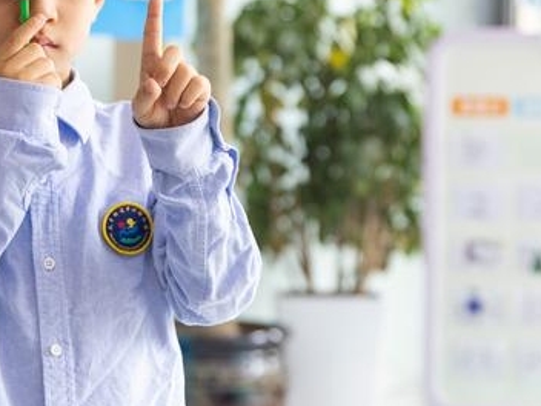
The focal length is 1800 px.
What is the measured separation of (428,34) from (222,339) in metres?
1.07

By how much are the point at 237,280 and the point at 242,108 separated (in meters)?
3.60

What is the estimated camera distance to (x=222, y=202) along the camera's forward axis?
1.35 m

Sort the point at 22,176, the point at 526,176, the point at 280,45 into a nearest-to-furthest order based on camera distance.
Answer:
1. the point at 22,176
2. the point at 526,176
3. the point at 280,45

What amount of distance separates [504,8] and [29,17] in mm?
4511

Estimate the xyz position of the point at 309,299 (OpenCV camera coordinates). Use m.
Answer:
(0.11, 0.27, 5.04)

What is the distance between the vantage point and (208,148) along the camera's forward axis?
52.8 inches

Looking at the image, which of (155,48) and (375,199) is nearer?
(155,48)

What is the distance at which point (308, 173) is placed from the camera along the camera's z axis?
509 centimetres

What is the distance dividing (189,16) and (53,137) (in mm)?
3601

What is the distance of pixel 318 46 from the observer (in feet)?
16.3

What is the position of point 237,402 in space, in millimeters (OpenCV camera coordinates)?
(-85, 511, 4646)

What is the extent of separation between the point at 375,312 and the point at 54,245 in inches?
146

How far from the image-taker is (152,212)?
4.62 ft

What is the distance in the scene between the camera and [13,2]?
1348 millimetres

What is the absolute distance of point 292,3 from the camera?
4964 millimetres

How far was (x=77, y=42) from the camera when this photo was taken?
4.51 ft

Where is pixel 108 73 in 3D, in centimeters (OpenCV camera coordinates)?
(-48, -38, 528)

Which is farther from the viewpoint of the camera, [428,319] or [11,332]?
[428,319]

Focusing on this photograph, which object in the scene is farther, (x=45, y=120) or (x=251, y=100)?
(x=251, y=100)

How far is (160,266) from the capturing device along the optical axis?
55.0 inches

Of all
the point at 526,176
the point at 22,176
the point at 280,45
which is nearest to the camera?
the point at 22,176

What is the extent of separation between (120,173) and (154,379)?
17 centimetres
